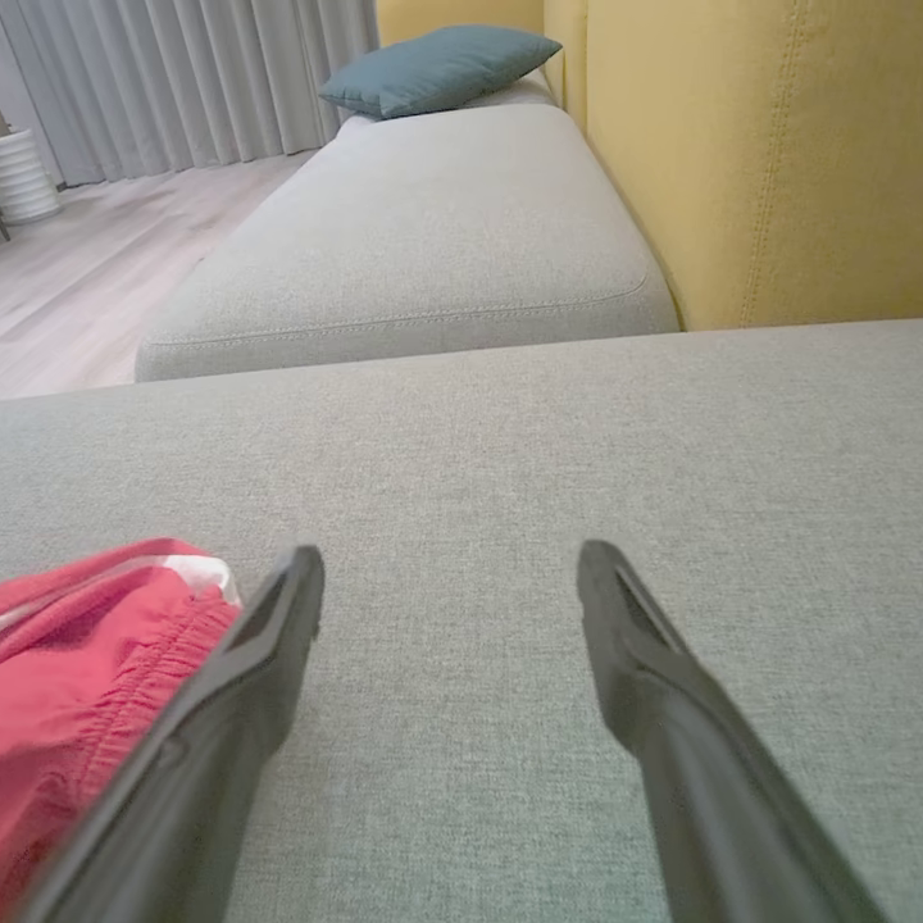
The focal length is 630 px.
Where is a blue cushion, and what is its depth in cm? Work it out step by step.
Pixel: (454, 66)
Opposite edges: (336, 104), (543, 36)
Apparent size = sqrt((543 - 336)^2 + (104 - 36)^2) = 218 px
Actual size ≈ 52.2 cm
Distance from the camera = focal length * actual size / apparent size = 630 * 52.2 / 218 = 150.9 cm
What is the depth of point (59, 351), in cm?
156.9
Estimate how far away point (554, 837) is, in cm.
17.7
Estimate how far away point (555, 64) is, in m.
1.61
